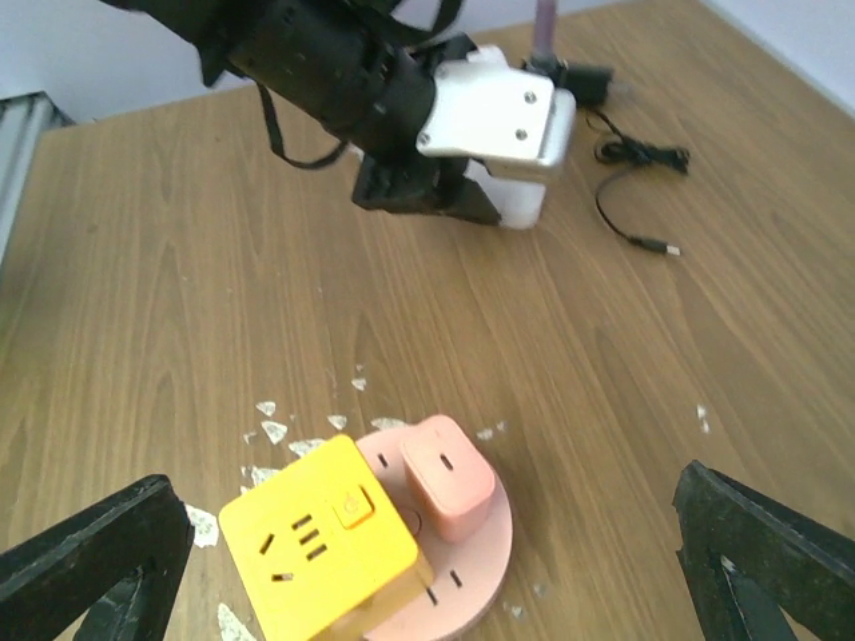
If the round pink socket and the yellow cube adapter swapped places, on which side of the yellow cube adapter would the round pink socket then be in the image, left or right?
left
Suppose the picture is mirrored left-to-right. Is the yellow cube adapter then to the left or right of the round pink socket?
right
